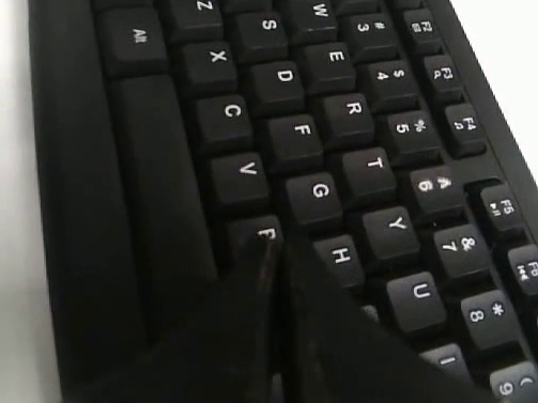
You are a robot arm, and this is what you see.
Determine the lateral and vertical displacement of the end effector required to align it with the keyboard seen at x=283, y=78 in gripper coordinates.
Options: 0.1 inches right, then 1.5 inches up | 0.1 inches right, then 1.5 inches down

0.1 inches right, then 1.5 inches up

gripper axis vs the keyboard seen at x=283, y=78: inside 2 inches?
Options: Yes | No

Yes

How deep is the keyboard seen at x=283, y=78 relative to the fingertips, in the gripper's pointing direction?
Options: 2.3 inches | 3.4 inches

2.3 inches

